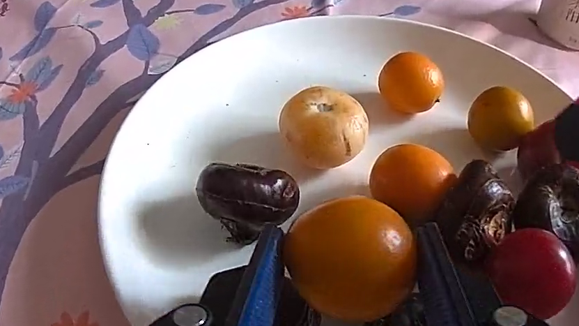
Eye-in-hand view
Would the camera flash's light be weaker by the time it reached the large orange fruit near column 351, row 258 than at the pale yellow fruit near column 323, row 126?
no
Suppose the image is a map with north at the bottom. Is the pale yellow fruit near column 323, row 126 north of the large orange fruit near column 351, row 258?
no
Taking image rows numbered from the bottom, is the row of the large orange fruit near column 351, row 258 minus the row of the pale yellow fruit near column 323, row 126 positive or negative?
negative
